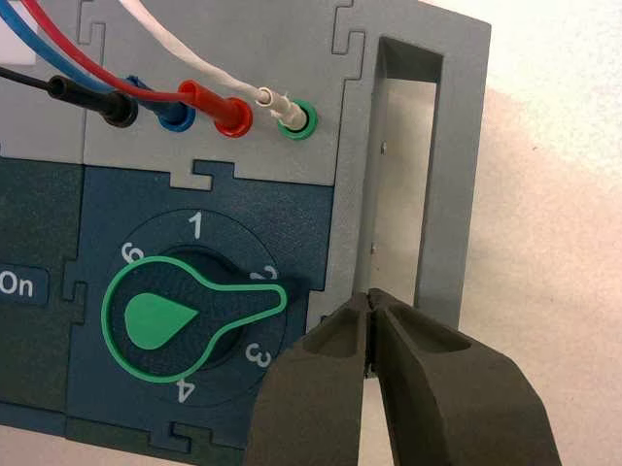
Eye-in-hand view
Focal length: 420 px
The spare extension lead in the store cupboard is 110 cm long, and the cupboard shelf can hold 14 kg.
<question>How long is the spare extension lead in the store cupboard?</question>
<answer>The spare extension lead is 110 cm long.</answer>
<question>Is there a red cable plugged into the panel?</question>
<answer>Yes, a red cable is plugged into the panel.</answer>
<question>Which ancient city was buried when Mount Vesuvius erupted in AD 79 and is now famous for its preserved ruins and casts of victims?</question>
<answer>Pompeii</answer>
<question>Estimate depth: the knob at pixel (180,316). [inches]</question>
<answer>5.6 in</answer>
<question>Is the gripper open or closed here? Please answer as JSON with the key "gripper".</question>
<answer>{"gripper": "closed"}</answer>
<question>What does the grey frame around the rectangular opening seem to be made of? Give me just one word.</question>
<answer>Plastic</answer>
